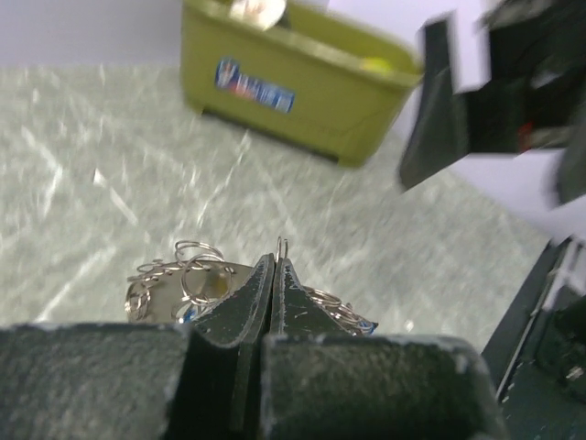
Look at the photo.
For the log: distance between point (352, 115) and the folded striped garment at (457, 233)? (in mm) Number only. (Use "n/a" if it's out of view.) n/a
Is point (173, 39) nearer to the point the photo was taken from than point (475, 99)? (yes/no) No
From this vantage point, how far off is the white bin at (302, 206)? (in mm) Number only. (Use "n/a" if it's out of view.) n/a
